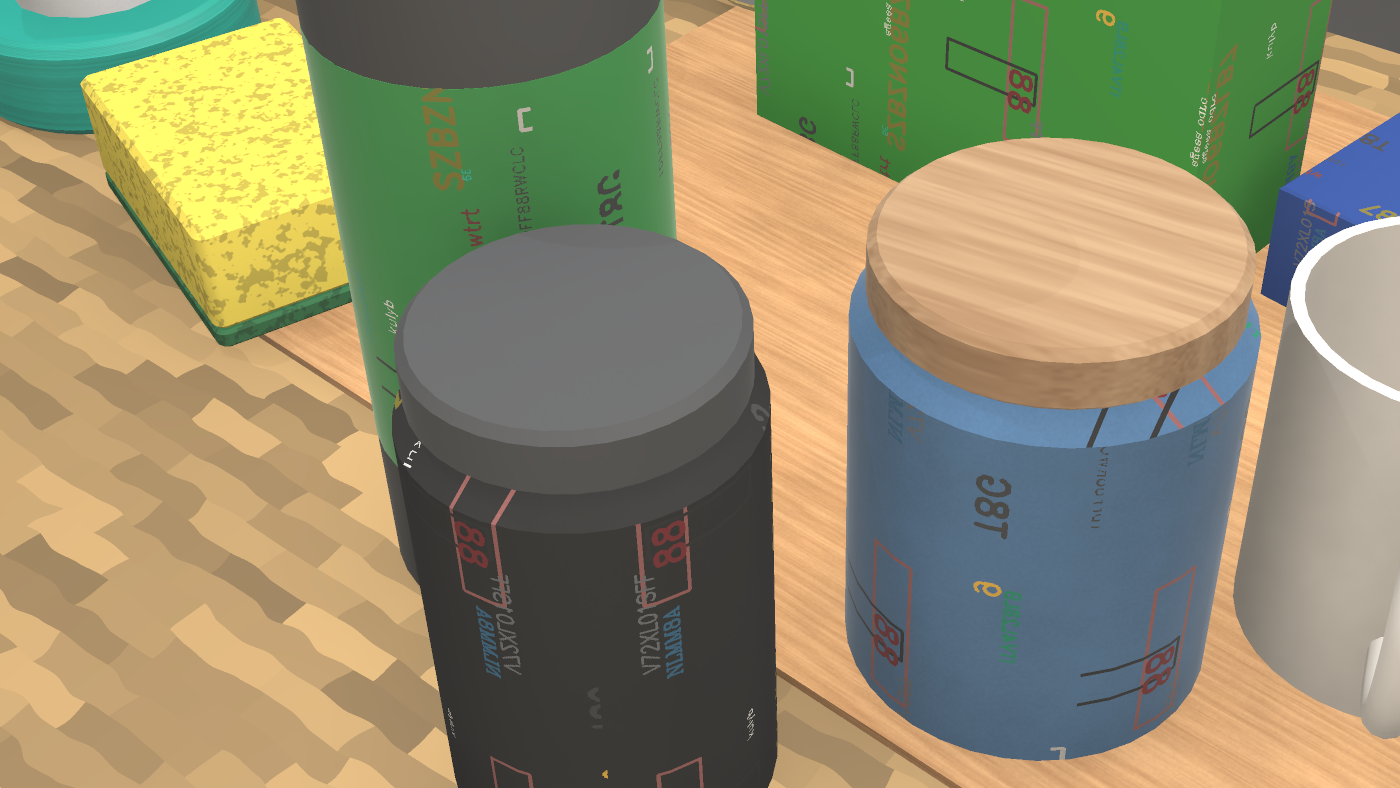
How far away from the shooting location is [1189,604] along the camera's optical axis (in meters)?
0.413

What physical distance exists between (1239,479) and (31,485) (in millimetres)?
321

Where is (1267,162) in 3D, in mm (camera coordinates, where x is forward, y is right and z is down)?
(556, 162, -66)

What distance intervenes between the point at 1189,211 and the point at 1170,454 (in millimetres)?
52

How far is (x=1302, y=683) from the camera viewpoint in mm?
446

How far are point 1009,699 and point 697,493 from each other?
0.103 m

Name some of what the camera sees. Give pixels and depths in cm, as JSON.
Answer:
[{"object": "sponge", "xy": [226, 176], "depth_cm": 56.0}]

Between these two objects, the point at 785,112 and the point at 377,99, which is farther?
the point at 785,112

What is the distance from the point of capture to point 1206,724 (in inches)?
17.36

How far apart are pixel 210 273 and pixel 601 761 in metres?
0.226

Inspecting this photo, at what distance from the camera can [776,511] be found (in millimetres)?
501

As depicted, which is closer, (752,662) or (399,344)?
(399,344)

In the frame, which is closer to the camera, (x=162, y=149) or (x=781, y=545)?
(x=781, y=545)

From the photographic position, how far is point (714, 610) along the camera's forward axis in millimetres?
373

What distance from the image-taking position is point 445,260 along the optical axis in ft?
1.328

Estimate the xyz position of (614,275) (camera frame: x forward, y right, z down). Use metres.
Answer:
(0.373, -0.016, -0.023)

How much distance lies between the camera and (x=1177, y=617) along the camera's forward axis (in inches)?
16.21

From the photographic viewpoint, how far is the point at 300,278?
1.847 ft
